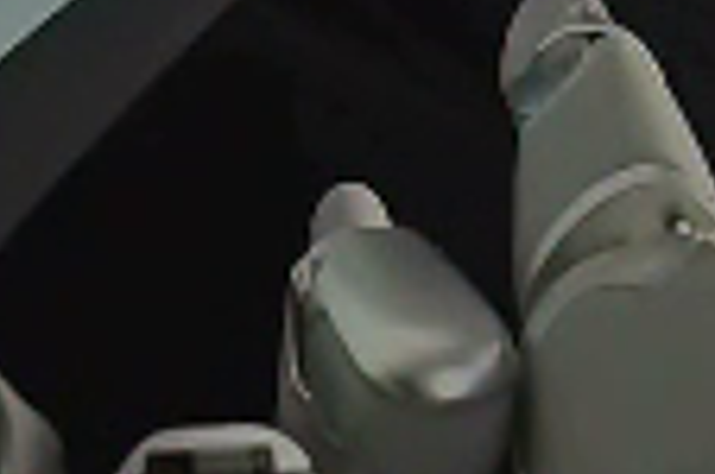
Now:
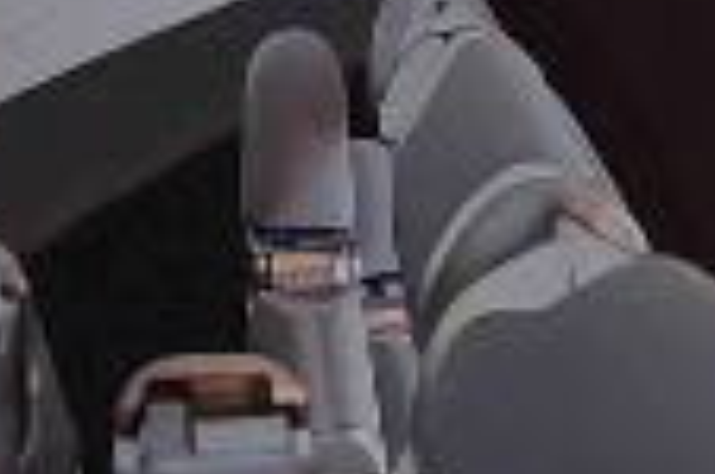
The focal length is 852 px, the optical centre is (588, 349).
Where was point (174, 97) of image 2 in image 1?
out of view
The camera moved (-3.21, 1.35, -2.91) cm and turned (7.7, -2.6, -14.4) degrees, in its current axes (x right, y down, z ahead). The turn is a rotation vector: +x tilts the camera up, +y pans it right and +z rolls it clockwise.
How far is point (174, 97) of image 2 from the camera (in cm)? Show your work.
In image 1: out of view, so can't triangulate
Depth ≈ 28.6 cm
